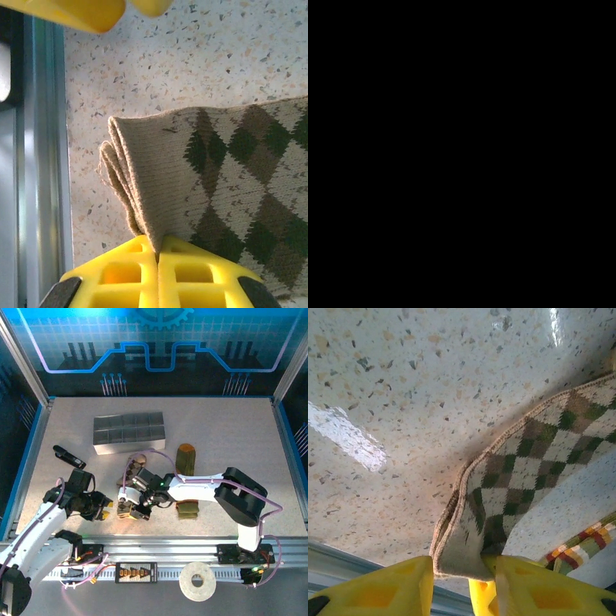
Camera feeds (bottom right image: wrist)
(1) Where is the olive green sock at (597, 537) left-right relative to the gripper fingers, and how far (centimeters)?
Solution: 15.6cm to the right
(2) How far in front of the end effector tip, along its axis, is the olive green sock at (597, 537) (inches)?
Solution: approx. 6.9in
